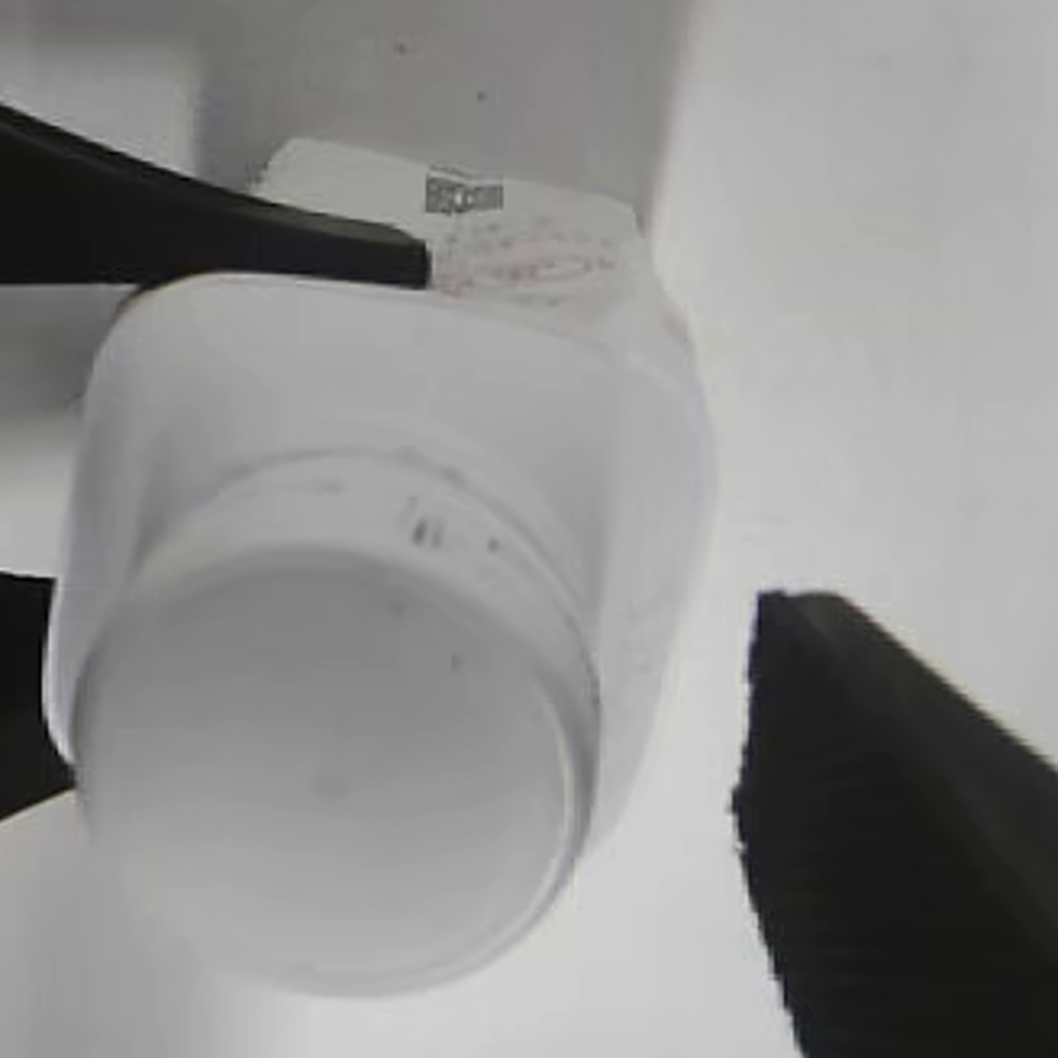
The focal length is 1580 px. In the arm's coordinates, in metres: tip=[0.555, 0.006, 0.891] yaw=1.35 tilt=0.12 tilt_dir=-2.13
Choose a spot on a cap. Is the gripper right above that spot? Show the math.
Cap: at (327, 785)
Spot straight below the gripper: (366, 718)
Offset right in the picture ≈ -0.002 m
Offset up in the picture ≈ 0.002 m
Picture right, in the arm's axes = (cos(yaw), sin(yaw)) = (cos(1.35), sin(1.35)) = (0.219, 0.976)
Picture up, in the arm's axes = (-sin(yaw), cos(yaw)) = (-0.976, 0.219)
Move = offset right * picture right + offset up * picture up = -0.002 * (0.219, 0.976) + 0.002 * (-0.976, 0.219) = (-0.002, -0.002) m
New position = tip + move = (0.555, 0.006) + (-0.002, -0.002) = (0.553, 0.004) m
Distance to move = sqrt((-0.002)^2 + (-0.002)^2) = 0.003 m
Lined up (within 0.02 m)? 0.003 < 0.02, so yes
